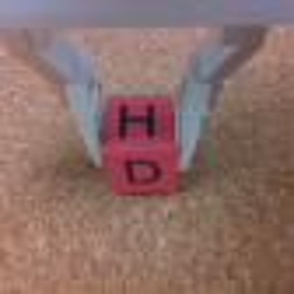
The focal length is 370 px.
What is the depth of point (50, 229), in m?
0.185
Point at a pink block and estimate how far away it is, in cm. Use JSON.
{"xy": [138, 148], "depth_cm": 17.2}
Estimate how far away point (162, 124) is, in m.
0.177
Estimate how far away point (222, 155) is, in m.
0.203
